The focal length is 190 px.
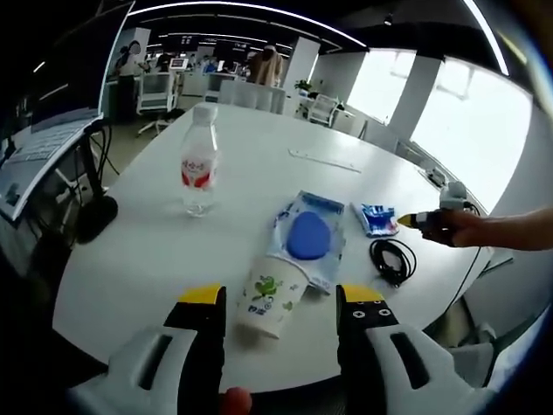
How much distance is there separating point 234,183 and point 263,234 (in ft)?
0.46

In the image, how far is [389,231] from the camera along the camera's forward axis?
39.6cm

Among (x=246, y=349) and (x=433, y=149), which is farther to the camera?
(x=433, y=149)

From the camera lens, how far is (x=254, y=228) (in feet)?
0.99

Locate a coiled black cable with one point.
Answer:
(394, 259)

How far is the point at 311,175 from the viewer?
1.649 ft

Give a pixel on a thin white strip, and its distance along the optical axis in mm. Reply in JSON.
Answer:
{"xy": [327, 161], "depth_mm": 619}

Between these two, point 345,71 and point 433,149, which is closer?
point 433,149

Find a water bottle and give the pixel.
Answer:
(198,166)

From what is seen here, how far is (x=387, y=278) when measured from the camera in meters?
0.28

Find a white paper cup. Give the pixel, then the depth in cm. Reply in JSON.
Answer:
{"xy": [270, 296], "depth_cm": 16.3}

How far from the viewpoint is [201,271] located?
0.22m

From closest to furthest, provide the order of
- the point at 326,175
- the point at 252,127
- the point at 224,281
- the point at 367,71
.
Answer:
the point at 224,281
the point at 326,175
the point at 252,127
the point at 367,71

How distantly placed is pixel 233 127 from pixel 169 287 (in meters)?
0.62

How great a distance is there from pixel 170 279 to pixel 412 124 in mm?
3384

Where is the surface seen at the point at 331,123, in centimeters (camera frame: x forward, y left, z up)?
(322.1, -106.3, 163.4)

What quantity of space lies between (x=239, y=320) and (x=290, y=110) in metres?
3.52

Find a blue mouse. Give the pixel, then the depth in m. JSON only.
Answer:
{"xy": [309, 237], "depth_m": 0.304}

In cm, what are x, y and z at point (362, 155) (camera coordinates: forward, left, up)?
(86.7, -45.3, 27.5)

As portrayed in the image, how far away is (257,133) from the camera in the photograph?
65.2 centimetres

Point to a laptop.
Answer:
(36, 155)

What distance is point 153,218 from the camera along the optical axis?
25.2cm

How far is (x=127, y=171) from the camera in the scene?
1.018 feet
